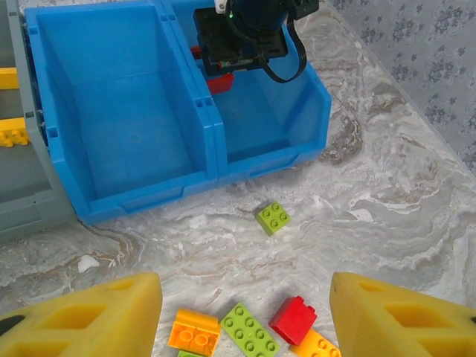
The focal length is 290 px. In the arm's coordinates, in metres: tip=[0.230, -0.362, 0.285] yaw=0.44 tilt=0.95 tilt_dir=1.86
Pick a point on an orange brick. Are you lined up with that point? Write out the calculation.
Orange brick: at (195, 332)
Spot straight below the gripper: (197, 318)
Error right in the picture ≈ -0.001 m
Error up in the picture ≈ -0.012 m
Picture right, in the arm's axes = (cos(yaw), sin(yaw)) = (cos(0.44), sin(0.44)) = (0.905, 0.426)
Picture up, in the arm's axes = (-sin(yaw), cos(yaw)) = (-0.426, 0.905)
Move = error right × picture right + error up × picture up = -0.001 × (0.905, 0.426) + (-0.012) × (-0.426, 0.905) = (0.004, -0.011) m
New position = tip + move = (0.230, -0.362) + (0.004, -0.011) = (0.234, -0.373) m
Distance to move = √(0.004² + (-0.011)²) = 0.012 m
Lined up (within 0.02 m)? 0.012 < 0.02, so yes
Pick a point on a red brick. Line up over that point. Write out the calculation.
Red brick: at (294, 320)
Spot straight below the gripper: (197, 318)
Error right in the picture ≈ 0.104 m
Error up in the picture ≈ 0.000 m
Picture right, in the arm's axes = (cos(yaw), sin(yaw)) = (cos(0.44), sin(0.44)) = (0.905, 0.426)
Picture up, in the arm's axes = (-sin(yaw), cos(yaw)) = (-0.426, 0.905)
Move = error right × picture right + error up × picture up = 0.104 × (0.905, 0.426) + 0.000 × (-0.426, 0.905) = (0.094, 0.044) m
New position = tip + move = (0.230, -0.362) + (0.094, 0.044) = (0.324, -0.318) m
Distance to move = √(0.094² + 0.044²) = 0.104 m
Already lined up (within 0.02 m)? 0.104 ≥ 0.02, so no
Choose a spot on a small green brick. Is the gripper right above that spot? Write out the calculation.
Small green brick: at (273, 217)
Spot straight below the gripper: (197, 318)
Error right in the picture ≈ 0.088 m
Error up in the picture ≈ 0.119 m
Picture right, in the arm's axes = (cos(yaw), sin(yaw)) = (cos(0.44), sin(0.44)) = (0.905, 0.426)
Picture up, in the arm's axes = (-sin(yaw), cos(yaw)) = (-0.426, 0.905)
Move = error right × picture right + error up × picture up = 0.088 × (0.905, 0.426) + 0.119 × (-0.426, 0.905) = (0.029, 0.145) m
New position = tip + move = (0.230, -0.362) + (0.029, 0.145) = (0.259, -0.217) m
Distance to move = √(0.029² + 0.145²) = 0.148 m
Lined up (within 0.02 m)? 0.148 ≥ 0.02, so no
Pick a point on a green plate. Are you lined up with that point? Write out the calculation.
Green plate: at (249, 330)
Spot straight below the gripper: (197, 318)
Error right in the picture ≈ 0.057 m
Error up in the picture ≈ -0.010 m
Picture right, in the arm's axes = (cos(yaw), sin(yaw)) = (cos(0.44), sin(0.44)) = (0.905, 0.426)
Picture up, in the arm's axes = (-sin(yaw), cos(yaw)) = (-0.426, 0.905)
Move = error right × picture right + error up × picture up = 0.057 × (0.905, 0.426) + (-0.010) × (-0.426, 0.905) = (0.056, 0.015) m
New position = tip + move = (0.230, -0.362) + (0.056, 0.015) = (0.286, -0.347) m
Distance to move = √(0.056² + 0.015²) = 0.058 m
Lined up (within 0.02 m)? 0.058 ≥ 0.02, so no
